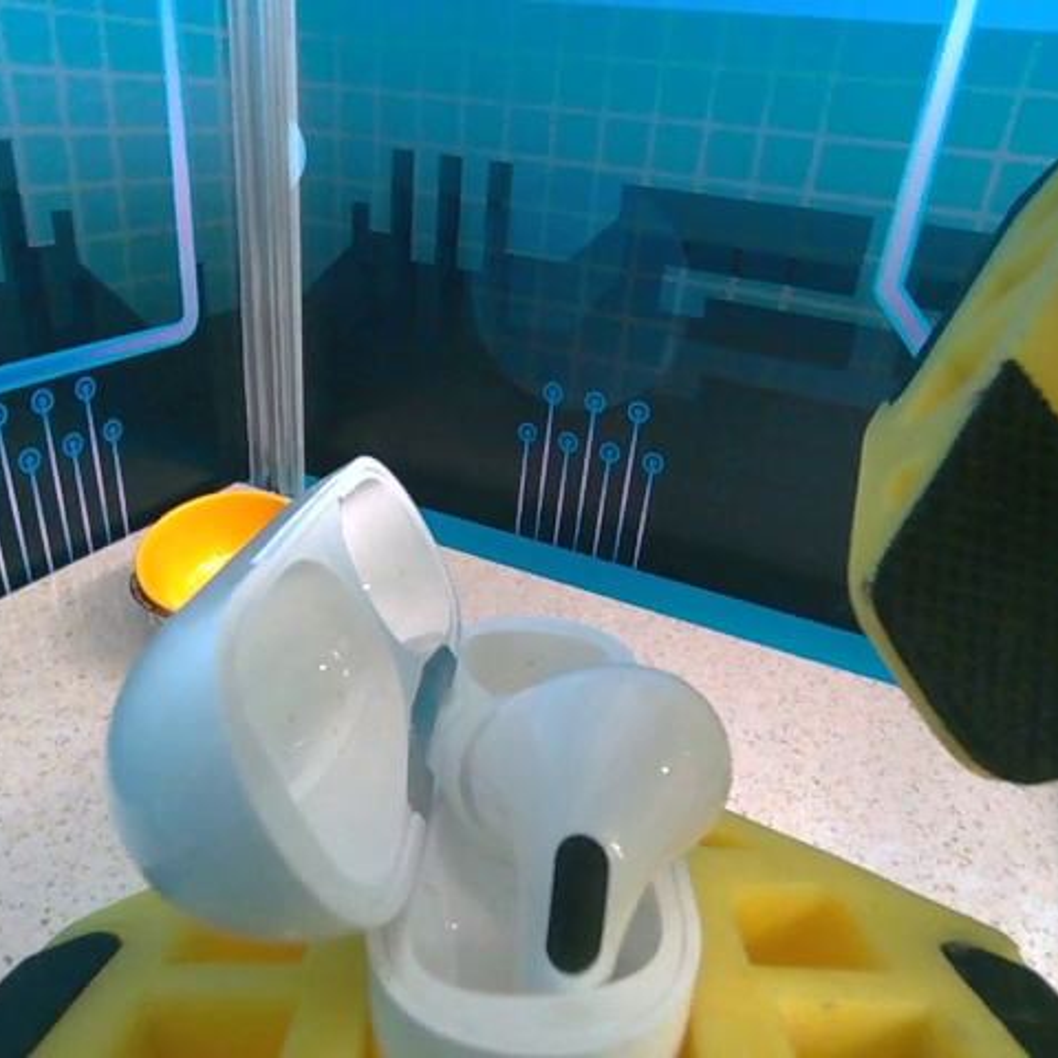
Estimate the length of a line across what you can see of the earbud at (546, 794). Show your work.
Actual size ≈ 1.6 cm
Edges: (470, 743), (660, 871)
Size in pixels = √((660 − 470)² + (871 − 743)²) = 229 px
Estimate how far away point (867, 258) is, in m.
0.57
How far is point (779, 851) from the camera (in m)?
0.07
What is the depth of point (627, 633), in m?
0.63
